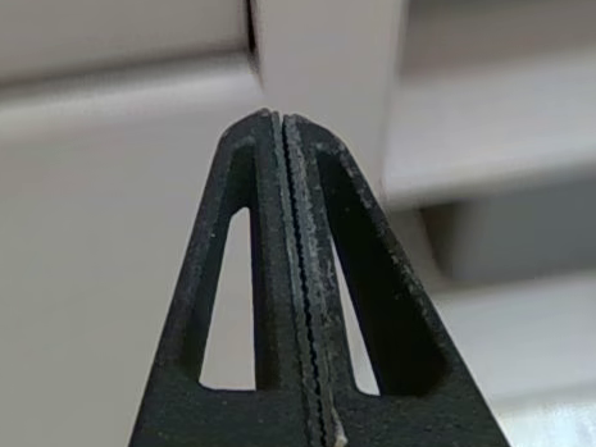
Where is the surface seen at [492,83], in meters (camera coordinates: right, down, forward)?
(0.103, -0.077, 0.466)

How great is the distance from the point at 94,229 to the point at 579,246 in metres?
0.51

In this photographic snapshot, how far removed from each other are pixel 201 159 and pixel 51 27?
9.0cm

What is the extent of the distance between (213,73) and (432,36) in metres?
0.20

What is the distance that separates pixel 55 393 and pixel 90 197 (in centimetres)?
21.5

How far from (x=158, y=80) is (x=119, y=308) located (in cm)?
16.6

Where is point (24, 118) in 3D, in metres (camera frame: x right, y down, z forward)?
(-0.106, -0.041, 0.312)

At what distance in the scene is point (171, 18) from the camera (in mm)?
297

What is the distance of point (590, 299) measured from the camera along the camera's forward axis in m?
0.82

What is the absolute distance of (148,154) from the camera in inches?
13.46

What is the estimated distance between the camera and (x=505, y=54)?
47.5 cm

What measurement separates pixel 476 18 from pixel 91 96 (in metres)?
0.26

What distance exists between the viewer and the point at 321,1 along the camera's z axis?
29.2 centimetres

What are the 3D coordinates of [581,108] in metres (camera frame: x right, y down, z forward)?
(0.147, -0.062, 0.458)

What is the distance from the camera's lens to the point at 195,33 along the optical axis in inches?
12.05

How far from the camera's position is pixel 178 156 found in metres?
0.35

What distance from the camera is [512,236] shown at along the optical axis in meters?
0.71

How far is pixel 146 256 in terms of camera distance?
407 mm
